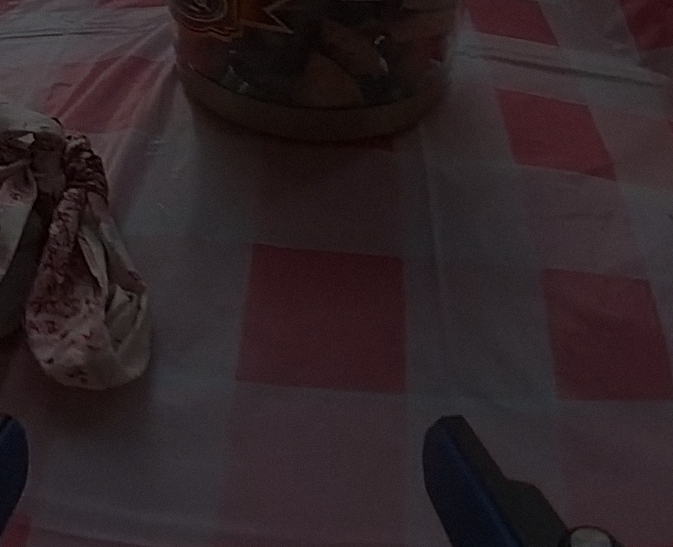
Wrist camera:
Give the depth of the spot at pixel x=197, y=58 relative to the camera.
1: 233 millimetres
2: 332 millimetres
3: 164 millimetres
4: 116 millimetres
1
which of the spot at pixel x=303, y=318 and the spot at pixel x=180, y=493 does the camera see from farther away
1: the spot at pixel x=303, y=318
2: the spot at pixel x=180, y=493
1
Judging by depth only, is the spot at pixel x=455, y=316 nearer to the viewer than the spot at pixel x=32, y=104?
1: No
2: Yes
2
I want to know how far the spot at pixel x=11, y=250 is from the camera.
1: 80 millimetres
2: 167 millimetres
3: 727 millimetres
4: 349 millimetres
2
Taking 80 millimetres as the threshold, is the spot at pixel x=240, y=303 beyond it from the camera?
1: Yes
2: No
1
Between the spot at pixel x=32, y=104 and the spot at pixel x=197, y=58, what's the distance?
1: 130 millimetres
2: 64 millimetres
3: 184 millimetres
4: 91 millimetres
4
